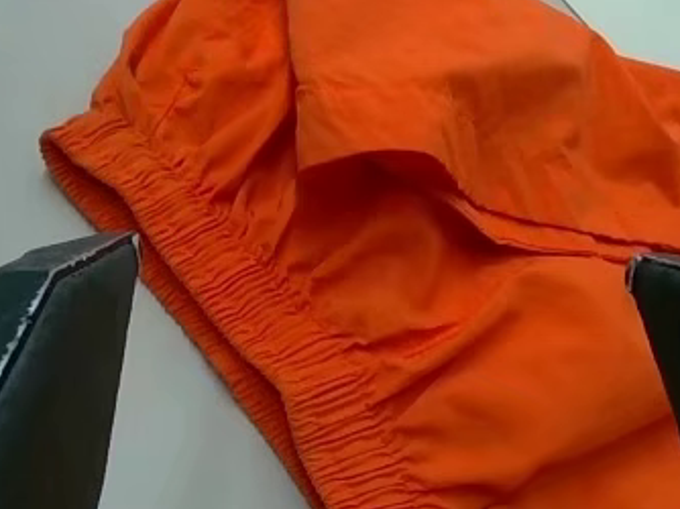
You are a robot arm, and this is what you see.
Okay, the point at (202, 316) versus the point at (664, 200): which one's closer to the camera?
the point at (202, 316)
Depth to the point at (375, 245), please.
around 10.5 inches
Which one is more distant from the lens: the point at (676, 145) or the point at (389, 267)?
the point at (676, 145)
is the camera less than 8 inches away from the point at (292, 82)
no
How far does the point at (237, 473) lie from the point of view of this shot?
around 9.2 inches
Give an estimate of the distance between the point at (292, 82) and the point at (375, 245).
around 2.7 inches
